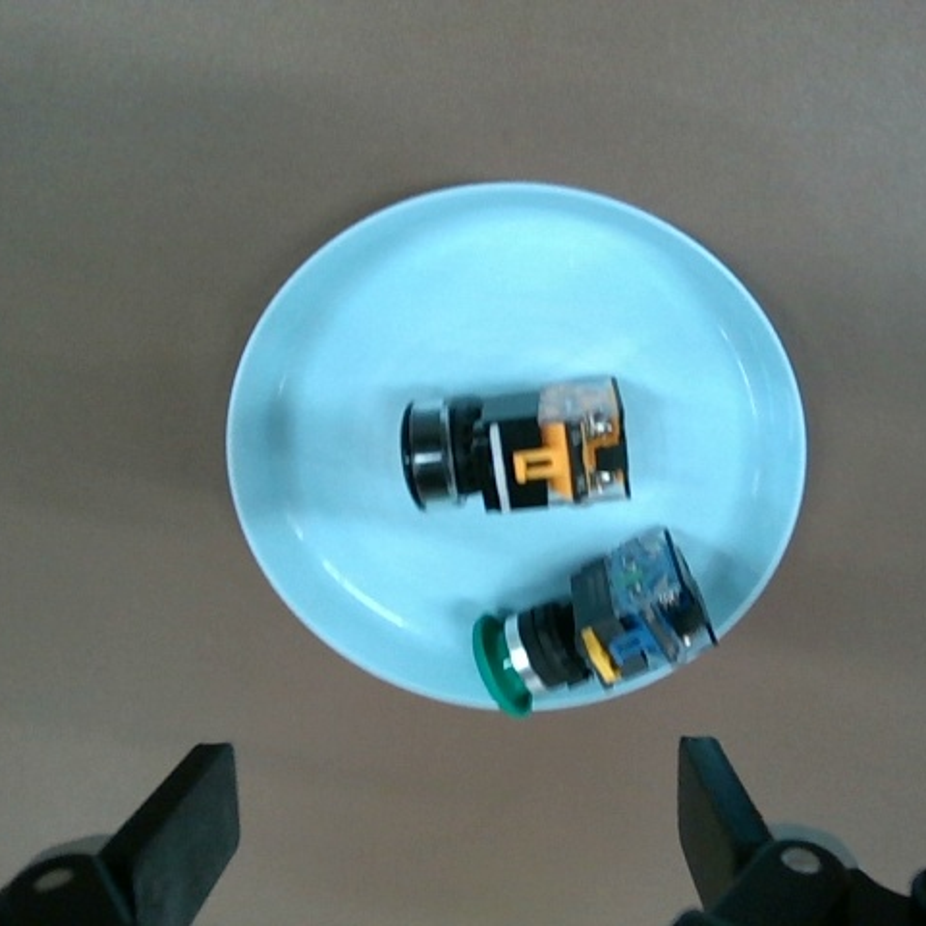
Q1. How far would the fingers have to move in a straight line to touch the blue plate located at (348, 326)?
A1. 14.0 cm.

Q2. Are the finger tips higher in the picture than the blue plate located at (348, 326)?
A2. No.

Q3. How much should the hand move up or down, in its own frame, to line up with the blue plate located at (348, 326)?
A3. Up by 10.2 cm.

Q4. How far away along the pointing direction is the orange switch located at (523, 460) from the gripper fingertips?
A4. 6.1 cm.

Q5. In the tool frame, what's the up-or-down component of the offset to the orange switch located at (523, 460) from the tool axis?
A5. Up by 6.1 cm.

